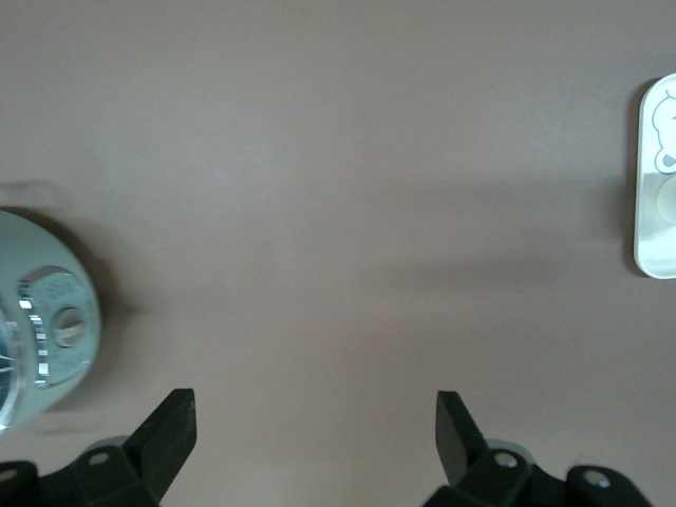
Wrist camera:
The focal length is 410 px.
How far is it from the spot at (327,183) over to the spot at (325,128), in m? Roughly 0.060 meters in a straight line.
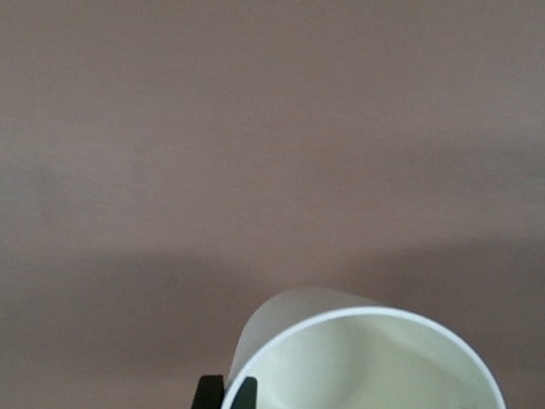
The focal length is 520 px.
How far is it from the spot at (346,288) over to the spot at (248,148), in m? Roughly 0.099 meters in a straight line.
